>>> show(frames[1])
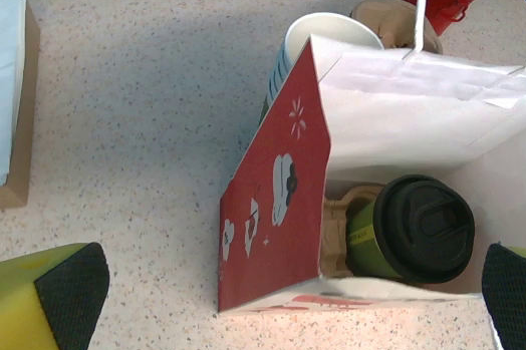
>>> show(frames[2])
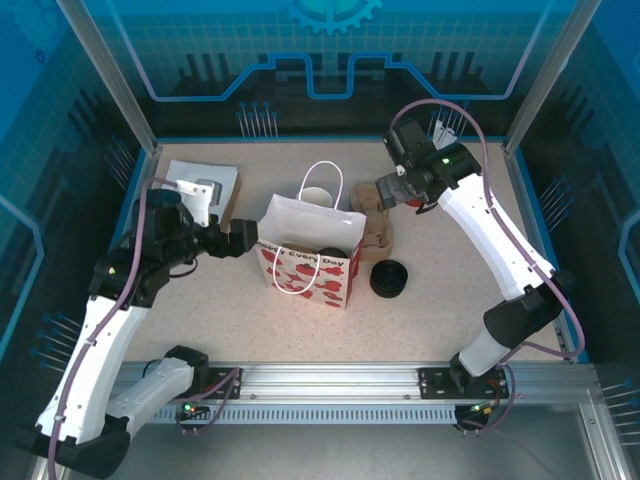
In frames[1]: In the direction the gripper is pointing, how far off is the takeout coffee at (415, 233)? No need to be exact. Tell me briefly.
6 in more.
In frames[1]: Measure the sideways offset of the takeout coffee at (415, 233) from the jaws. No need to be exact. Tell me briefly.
Best guess: 4 in right.
